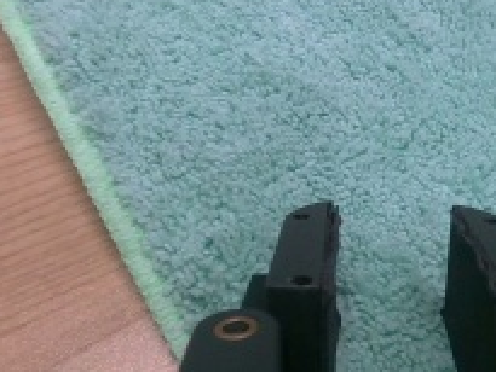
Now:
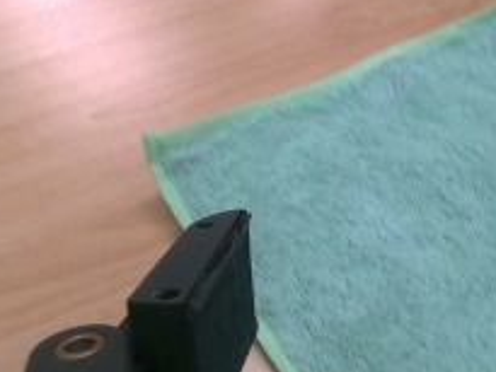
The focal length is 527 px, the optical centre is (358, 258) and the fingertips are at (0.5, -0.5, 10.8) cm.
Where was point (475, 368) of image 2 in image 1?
[401, 242]
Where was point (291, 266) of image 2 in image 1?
[154, 81]
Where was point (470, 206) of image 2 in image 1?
[431, 33]
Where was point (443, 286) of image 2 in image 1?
[375, 128]
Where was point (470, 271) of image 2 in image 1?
[418, 114]
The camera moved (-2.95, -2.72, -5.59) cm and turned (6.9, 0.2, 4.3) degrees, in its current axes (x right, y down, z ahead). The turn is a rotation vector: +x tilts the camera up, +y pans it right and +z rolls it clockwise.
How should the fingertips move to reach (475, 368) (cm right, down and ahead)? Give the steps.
In image 1: (401, 242)
Lens distortion: small
Without the rotation = (401, 242) rotated by (-6.9, -0.2, -4.3) degrees = (400, 302)
Disparity in x = 400 − 475 = -75 px
Pixels from centre = 400 − 358 = 42 px
Depth = (focal length × move right − pixels from centre × move ahead) / disparity = (527 × (-2.95) − 42 × (-5.59)) / (-75) = (-1554.65 − (-234.78)) / (-75) = -1319.87 / (-75) = 17.6 cm
Right of the camera = (x − centre x) × depth / focal length = (475 − 358) × 17.6 / 527 = 3.9 cm
Down from the camera = (y − centre y) × depth / focal length = (368 − 258) × 17.6 / 527 = 3.7 cm
Offset = (right, down, depth) − fingertips = (3.9, 3.7, 17.6) − (0.5, -0.5, 10.8) = (3.4, 4.2, 6.8) cm
Is that point where the fingertips would close? no
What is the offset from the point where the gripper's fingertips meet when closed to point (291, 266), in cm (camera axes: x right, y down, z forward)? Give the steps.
In image 1: (154, 81)
Lens distortion: small
Without the rotation = (154, 81) rotated by (-6.9, -0.2, -4.3) degrees = (148, 164)
Disparity in x = 148 − 291 = -143 px
Pixels from centre = 148 − 358 = -210 px
Depth = (focal length × move right − pixels from centre × move ahead) / disparity = (527 × (-2.95) − (-210) × (-5.59)) / (-143) = (-1554.65 − 1173.9) / (-143) = -2728.55 / (-143) = 19.1 cm
Right of the camera = (x − centre x) × depth / focal length = (291 − 358) × 19.1 / 527 = -2.4 cm
Down from the camera = (y − centre y) × depth / focal length = (266 − 258) × 19.1 / 527 = 0.3 cm
Offset = (right, down, depth) − fingertips = (-2.4, 0.3, 19.1) − (0.5, -0.5, 10.8) = (-2.9, 0.8, 8.3) cm
Is that point where the fingertips would close? no
